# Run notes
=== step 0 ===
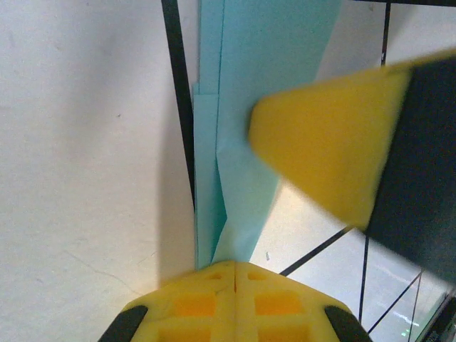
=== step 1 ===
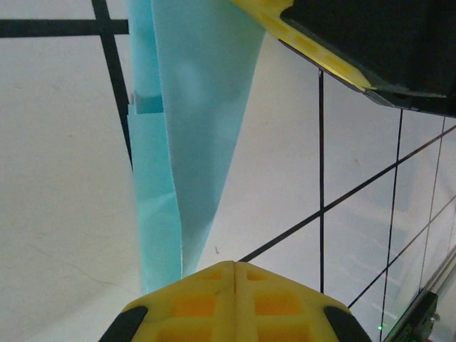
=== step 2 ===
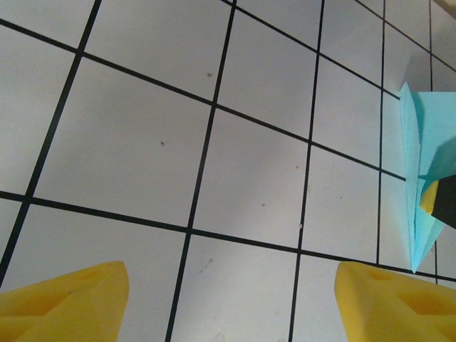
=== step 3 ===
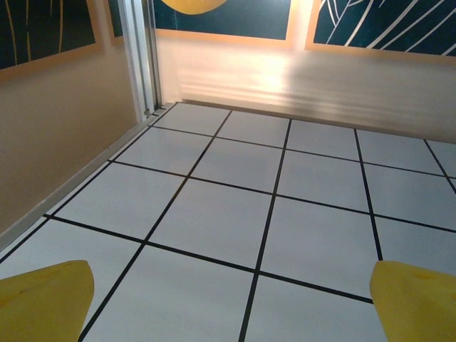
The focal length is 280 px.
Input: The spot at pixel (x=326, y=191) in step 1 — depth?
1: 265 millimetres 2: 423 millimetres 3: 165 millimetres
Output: 3
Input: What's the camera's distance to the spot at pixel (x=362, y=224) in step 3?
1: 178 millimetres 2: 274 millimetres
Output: 2
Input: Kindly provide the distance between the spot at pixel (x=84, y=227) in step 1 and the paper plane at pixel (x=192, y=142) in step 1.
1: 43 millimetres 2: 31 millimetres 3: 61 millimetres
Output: 1
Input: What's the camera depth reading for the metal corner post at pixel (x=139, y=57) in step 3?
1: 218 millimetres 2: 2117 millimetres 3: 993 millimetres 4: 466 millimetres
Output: 4
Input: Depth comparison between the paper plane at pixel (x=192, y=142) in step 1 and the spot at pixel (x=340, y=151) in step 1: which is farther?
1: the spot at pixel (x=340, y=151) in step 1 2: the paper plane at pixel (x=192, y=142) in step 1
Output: 1
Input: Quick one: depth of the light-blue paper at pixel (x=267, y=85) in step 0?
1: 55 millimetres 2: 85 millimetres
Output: 2
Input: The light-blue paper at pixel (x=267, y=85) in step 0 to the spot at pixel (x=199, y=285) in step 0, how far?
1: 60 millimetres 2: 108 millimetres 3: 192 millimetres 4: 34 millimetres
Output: 1
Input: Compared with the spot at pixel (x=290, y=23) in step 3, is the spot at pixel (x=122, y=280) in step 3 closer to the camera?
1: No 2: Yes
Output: 2
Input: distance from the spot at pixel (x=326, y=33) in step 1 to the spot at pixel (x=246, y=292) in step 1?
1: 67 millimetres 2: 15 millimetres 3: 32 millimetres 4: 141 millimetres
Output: 1
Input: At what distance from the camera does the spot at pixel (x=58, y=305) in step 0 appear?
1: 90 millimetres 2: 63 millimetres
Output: 2
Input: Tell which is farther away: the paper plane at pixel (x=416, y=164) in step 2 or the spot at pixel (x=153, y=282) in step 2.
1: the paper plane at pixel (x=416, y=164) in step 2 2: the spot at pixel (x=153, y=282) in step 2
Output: 1
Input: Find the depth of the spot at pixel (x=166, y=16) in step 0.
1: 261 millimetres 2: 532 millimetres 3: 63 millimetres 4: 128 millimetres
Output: 3
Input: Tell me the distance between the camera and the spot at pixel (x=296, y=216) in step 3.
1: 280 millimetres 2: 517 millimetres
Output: 1
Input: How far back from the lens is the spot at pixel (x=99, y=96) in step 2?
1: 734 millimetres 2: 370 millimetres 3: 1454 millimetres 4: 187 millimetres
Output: 4
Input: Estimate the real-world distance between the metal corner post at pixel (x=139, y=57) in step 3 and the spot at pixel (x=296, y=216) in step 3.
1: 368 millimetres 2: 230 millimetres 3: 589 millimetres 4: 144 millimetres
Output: 1
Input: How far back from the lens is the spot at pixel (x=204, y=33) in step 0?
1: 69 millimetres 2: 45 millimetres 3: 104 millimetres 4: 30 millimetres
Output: 1
